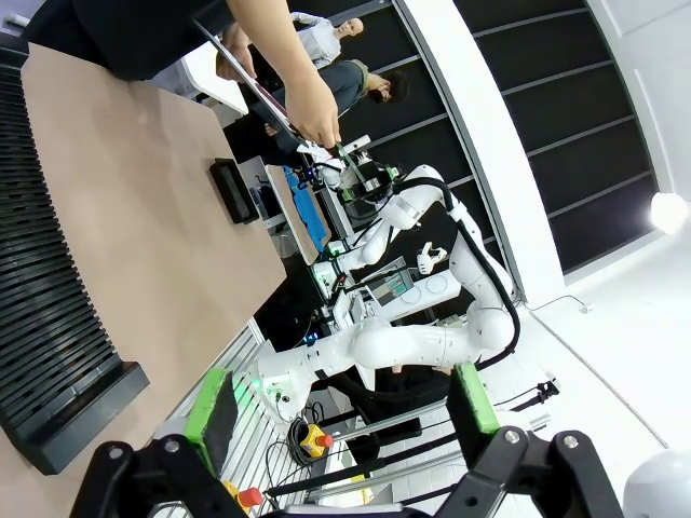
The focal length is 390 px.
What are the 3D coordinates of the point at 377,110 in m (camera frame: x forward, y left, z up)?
(4.663, -0.413, 1.947)

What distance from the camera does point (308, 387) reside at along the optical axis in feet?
3.592

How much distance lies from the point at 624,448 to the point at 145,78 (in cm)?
335.7

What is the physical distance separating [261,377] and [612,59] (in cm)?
608.6

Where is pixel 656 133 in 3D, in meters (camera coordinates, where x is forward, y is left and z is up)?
(4.020, -4.412, 1.861)

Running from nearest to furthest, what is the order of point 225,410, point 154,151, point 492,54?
1. point 225,410
2. point 154,151
3. point 492,54

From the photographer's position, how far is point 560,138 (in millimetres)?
4488

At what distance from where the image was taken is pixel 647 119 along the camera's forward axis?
4.092 metres

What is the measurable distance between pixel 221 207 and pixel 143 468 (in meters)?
0.904

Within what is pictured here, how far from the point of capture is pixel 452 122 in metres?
4.601

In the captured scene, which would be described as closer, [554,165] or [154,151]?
[154,151]

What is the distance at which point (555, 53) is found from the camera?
420.8cm

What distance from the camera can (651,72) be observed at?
3539 mm

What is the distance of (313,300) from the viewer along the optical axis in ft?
6.942

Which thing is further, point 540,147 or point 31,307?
point 540,147

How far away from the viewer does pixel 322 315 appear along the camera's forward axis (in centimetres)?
220.0

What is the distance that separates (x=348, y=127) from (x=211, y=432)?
4.963m

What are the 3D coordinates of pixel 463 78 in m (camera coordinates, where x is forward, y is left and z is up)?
(4.184, -1.430, 2.243)

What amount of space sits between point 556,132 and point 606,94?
1.103 m

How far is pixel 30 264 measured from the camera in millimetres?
310

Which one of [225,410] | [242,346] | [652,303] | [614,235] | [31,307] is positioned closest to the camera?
[225,410]

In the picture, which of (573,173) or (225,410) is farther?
(573,173)

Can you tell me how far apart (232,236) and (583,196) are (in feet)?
17.157
